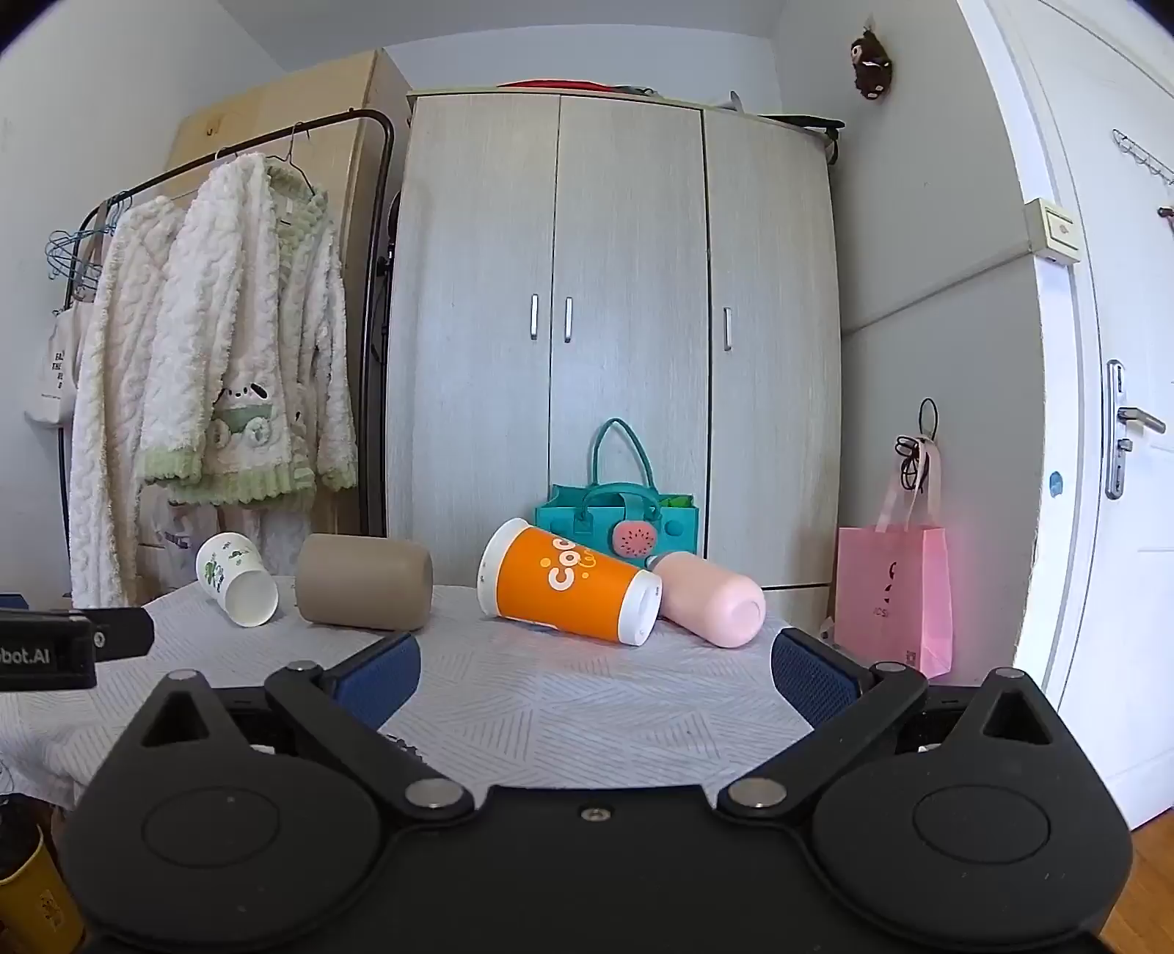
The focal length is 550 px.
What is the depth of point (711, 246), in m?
1.128
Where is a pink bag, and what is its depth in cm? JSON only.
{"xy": [894, 610], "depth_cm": 86.7}
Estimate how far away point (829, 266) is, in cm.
116.8
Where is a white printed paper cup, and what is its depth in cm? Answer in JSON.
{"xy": [230, 568], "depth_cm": 38.3}
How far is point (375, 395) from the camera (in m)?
1.299
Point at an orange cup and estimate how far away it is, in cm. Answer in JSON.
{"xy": [540, 577], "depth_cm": 42.5}
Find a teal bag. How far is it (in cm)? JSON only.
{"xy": [585, 514], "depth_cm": 96.1}
